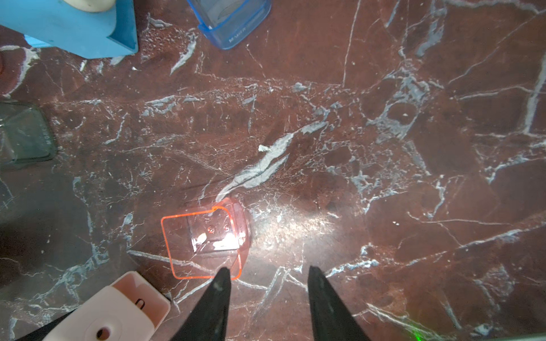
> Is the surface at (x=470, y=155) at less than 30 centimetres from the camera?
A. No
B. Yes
B
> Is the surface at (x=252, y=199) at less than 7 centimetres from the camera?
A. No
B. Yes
A
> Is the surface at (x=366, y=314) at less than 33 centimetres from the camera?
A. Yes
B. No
A
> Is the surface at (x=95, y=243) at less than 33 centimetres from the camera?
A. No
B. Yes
B
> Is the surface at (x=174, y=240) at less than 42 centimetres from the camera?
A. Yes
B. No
A
